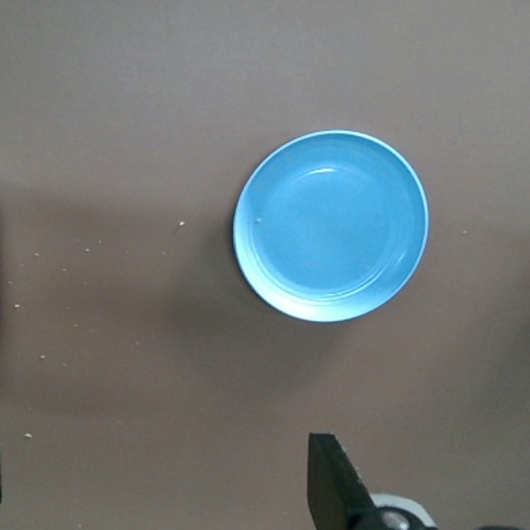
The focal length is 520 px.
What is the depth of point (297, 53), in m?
0.513
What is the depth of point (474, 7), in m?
0.507
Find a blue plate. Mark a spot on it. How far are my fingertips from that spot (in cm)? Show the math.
Where the fingertips would meet: pixel (156, 443), depth ≈ 16.4 cm
Blue plate: pixel (329, 223), depth ≈ 54.6 cm
Forward = object depth - fingertip depth = 54.6 - 16.4 = 38.2 cm
Right of the fingertips ≈ 15.7 cm
Down from the fingertips ≈ -8.6 cm
Straight-line distance = sqrt(forward^2 + right^2 + down^2) = sqrt(38.2^2 + 15.7^2 + (-8.6)^2) = 42.2 cm
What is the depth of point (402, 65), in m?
0.518
